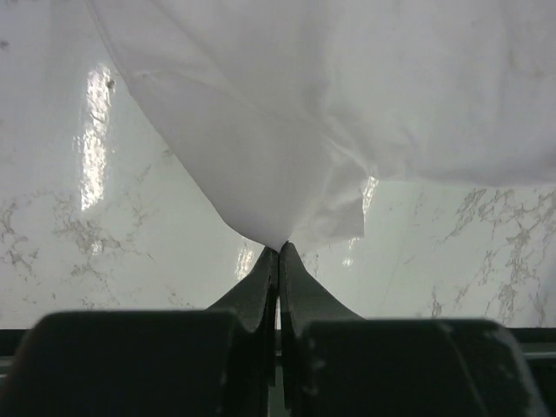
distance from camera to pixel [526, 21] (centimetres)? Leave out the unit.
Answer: 27.5
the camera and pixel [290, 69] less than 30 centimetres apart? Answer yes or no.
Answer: Yes
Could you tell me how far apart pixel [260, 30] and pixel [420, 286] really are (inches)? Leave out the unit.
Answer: 10.7
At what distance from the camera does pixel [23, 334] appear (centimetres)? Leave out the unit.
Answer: 24.1
